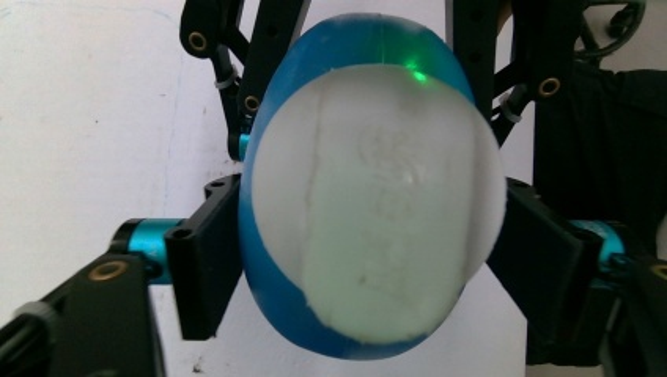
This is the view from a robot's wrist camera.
The range from the camera to the point at (93, 129) is 0.286 metres.
The point at (551, 112) appears at a camera distance of 0.387 metres.
Between the point at (263, 283) and the point at (66, 307), the greater distance from the camera belongs to the point at (263, 283).
In the real scene, the point at (263, 283) and the point at (595, 255) are separated by 0.072 metres, point to point.
From where the picture was taken, the point at (593, 242) is about 0.068 metres away.
Relative to the camera, the point at (595, 255) sits at a depth of 0.068 metres.
